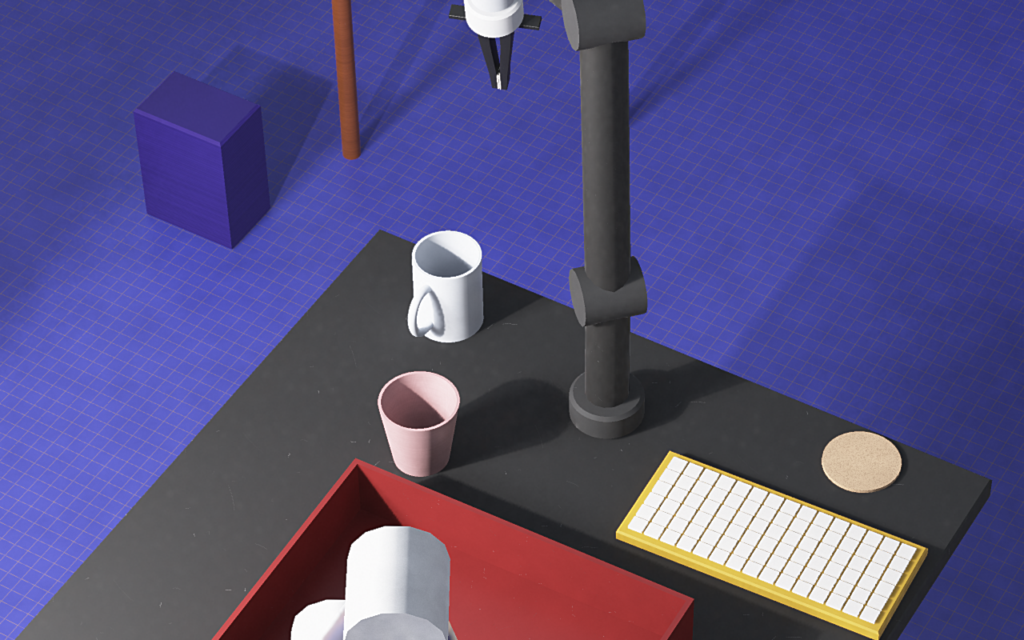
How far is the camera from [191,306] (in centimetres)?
451.9

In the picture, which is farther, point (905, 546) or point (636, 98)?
point (636, 98)

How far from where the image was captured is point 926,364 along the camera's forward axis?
4.418 metres

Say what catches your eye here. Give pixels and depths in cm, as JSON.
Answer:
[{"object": "coaster", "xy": [862, 462], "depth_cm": 339.5}, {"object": "keyboard", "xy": [773, 545], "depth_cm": 329.7}]

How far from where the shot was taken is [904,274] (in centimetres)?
454.5

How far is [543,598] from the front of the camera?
3.269m

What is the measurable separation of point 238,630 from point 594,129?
62.1cm

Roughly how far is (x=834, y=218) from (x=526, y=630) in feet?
5.039

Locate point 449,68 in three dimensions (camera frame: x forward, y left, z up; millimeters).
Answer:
(4875, 97, 390)

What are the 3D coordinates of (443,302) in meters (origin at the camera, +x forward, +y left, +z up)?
(3.490, 0.076, 0.019)

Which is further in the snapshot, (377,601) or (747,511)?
(747,511)

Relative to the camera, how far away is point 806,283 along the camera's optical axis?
4534mm

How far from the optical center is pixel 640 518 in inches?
131.10

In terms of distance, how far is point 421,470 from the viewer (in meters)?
3.383

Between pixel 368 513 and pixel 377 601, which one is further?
pixel 368 513

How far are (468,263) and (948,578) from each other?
0.960 meters

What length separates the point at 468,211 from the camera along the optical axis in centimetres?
464.9

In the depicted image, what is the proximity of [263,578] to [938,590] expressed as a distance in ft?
4.071
